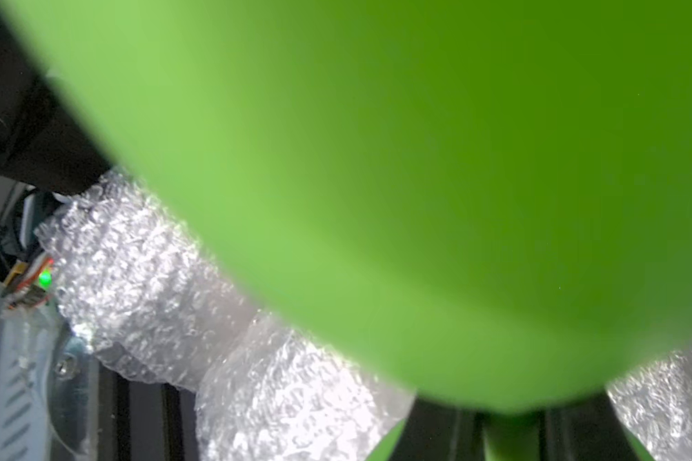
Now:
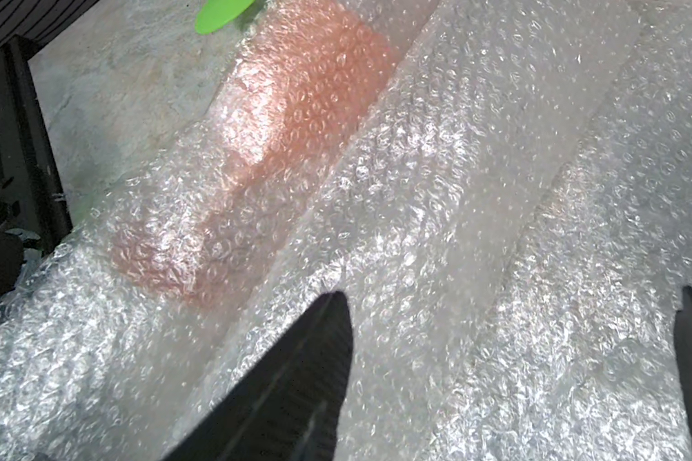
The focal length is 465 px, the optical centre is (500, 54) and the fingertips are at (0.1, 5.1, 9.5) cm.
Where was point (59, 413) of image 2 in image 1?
[140, 308]
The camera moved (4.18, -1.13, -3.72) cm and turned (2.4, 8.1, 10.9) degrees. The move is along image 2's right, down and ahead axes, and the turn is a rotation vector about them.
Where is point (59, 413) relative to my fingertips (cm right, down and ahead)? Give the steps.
Match in image 1: (140, 308)
Lens distortion: small, but non-square pixels can throw off triangulation
Depth ≈ 21.7 cm
Right of the camera ≈ -20.7 cm
Down from the camera ≈ 15.7 cm
Offset = (right, down, depth) - fingertips = (-20.7, 15.7, 21.7) - (0.1, 5.1, 9.5) = (-20.8, 10.6, 12.2) cm
If I closed now, would that point be between the fingertips? no
